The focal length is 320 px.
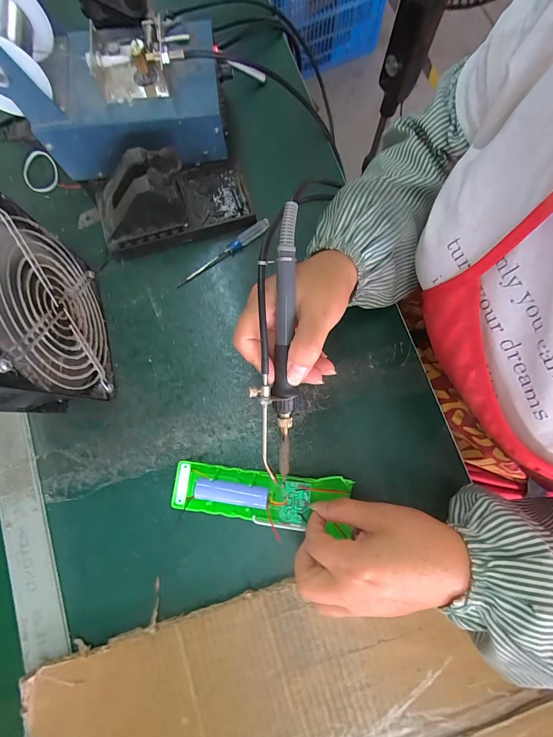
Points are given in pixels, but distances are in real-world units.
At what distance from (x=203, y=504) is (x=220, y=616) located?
9.5cm

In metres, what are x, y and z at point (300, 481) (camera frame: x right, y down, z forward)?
(0.021, 0.101, 0.287)

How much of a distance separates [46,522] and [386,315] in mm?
390

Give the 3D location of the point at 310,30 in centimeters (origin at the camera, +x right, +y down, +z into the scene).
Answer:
(12.0, -119.3, 113.5)

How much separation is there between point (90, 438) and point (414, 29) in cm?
78.1

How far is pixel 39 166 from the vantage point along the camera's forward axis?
37.1 centimetres

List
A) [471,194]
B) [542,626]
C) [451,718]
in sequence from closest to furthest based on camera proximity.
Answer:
[542,626], [471,194], [451,718]

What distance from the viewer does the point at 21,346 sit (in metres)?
0.211

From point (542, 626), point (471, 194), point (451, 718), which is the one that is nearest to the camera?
point (542, 626)

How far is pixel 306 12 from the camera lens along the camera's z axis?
107.9cm

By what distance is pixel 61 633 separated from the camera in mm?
289

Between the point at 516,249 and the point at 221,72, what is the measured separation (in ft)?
1.152

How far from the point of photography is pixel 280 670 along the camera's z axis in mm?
274

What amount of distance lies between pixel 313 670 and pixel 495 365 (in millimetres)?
293

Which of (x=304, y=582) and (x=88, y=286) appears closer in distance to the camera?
(x=304, y=582)

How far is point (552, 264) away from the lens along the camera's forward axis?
0.188 meters

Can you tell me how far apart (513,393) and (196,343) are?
0.278 meters

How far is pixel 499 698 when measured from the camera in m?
0.270

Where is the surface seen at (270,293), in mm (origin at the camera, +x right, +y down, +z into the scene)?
(-4, -53, 229)

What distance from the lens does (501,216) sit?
0.215 metres

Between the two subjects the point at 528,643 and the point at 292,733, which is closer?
the point at 528,643

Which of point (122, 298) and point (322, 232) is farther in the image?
point (122, 298)

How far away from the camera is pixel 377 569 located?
0.690ft
